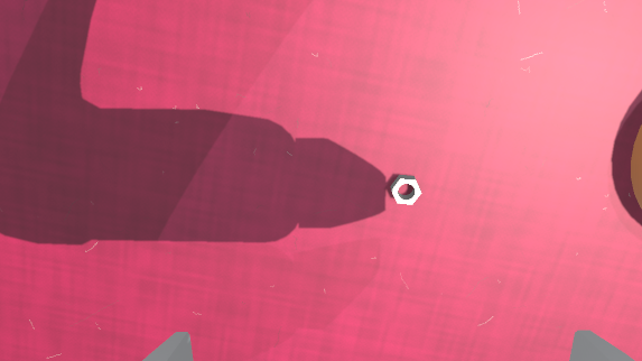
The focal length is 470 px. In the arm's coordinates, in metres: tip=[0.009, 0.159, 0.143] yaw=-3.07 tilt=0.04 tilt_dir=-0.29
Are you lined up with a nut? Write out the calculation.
Nut: pixel (410, 196)
Spot straight below the gripper: (375, 205)
Error right in the picture ≈ 0.017 m
Error up in the picture ≈ 0.007 m
Picture right, in the arm's axes = (cos(yaw), sin(yaw)) = (cos(-3.07), sin(-3.07)) = (-0.997, -0.072)
Picture up, in the arm's axes = (-sin(yaw), cos(yaw)) = (0.072, -0.997)
Move = error right × picture right + error up × picture up = 0.017 × (-0.997, -0.072) + 0.007 × (0.072, -0.997) = (-0.016, -0.008) m
Goal = tip + move = (0.009, 0.159) + (-0.016, -0.008) = (-0.007, 0.151) m
Distance to move = √((-0.016)² + (-0.008)²) = 0.018 m
Lined up (within 0.02 m)? 0.018 < 0.02, so yes
